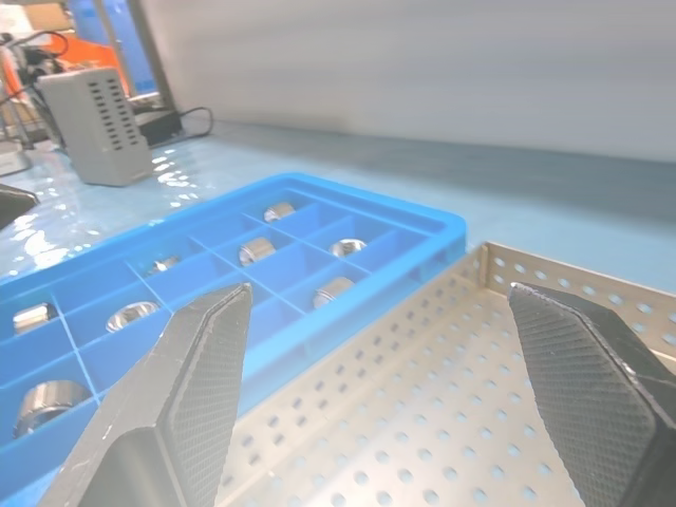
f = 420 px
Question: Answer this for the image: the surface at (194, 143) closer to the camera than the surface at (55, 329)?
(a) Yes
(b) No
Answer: b

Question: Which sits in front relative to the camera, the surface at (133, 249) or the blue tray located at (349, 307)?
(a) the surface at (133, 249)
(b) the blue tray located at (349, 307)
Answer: b

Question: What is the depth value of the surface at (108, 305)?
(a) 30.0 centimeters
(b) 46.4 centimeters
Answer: a

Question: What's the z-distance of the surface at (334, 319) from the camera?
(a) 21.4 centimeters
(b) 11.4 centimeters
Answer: a

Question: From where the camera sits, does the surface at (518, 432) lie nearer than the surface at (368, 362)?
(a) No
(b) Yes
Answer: b

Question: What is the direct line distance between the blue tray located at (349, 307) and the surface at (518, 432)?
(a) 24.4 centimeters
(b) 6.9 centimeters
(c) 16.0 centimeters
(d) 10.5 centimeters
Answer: d

